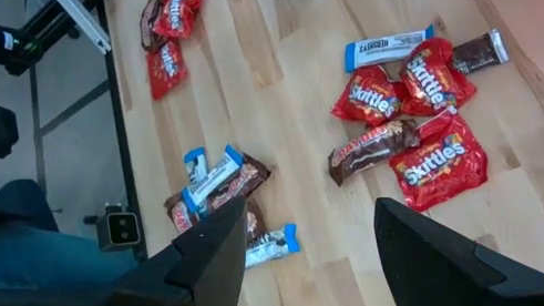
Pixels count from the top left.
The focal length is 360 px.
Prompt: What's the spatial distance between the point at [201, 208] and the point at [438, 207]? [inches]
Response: About 10.7 inches.

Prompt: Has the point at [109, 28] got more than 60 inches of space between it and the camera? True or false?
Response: False

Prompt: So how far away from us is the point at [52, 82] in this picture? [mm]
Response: I'd say 2262 millimeters.

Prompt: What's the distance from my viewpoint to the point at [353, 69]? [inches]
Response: 14.8 inches from the camera.

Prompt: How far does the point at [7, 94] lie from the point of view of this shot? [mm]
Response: 2428 millimeters from the camera.

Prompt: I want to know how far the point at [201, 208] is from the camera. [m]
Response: It's about 0.448 meters away.

